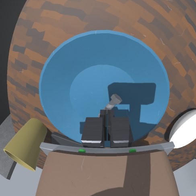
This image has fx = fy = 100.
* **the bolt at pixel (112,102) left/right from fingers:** right 0.7 cm
